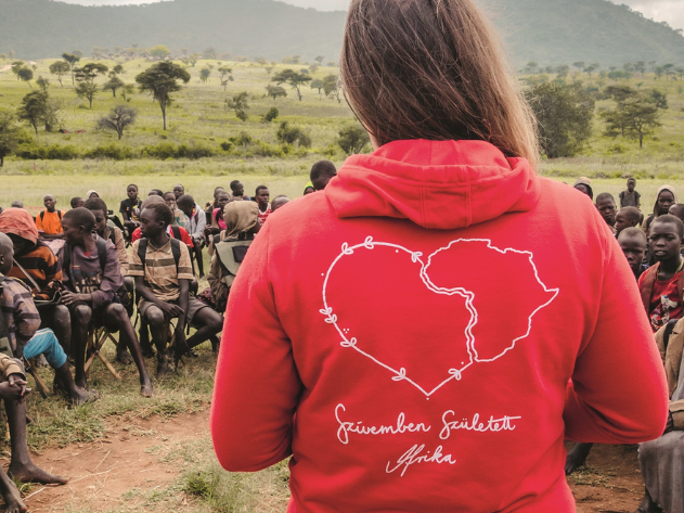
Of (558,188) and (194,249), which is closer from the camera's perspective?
(558,188)

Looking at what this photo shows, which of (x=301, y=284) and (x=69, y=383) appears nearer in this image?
(x=301, y=284)

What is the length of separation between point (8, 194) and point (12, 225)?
65.6 feet

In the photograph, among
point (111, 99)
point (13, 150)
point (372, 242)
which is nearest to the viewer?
point (372, 242)

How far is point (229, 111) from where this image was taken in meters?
64.7

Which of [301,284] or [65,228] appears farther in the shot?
[65,228]

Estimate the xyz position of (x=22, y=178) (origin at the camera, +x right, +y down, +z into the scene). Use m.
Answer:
(-15.35, -3.75, 31.39)

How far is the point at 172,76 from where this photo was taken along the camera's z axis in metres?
60.6

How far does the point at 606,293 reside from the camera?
119 centimetres

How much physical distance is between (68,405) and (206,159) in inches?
1464

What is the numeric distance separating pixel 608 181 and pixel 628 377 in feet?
99.4

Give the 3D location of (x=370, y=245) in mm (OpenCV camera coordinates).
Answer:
(44, -18, 1089)

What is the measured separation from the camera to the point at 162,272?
701 cm

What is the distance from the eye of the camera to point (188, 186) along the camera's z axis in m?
27.8

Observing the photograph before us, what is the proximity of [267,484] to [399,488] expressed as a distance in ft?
12.3

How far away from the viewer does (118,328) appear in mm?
6571

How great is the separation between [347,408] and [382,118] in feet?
1.71

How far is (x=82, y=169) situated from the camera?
37.0 meters

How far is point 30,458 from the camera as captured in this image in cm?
478

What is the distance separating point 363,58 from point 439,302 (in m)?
0.47

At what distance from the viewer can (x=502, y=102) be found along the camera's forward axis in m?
1.24

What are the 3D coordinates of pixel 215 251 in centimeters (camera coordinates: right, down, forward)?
(-136, -6, 710)

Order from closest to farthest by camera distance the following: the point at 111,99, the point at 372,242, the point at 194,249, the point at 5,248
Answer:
the point at 372,242 < the point at 5,248 < the point at 194,249 < the point at 111,99
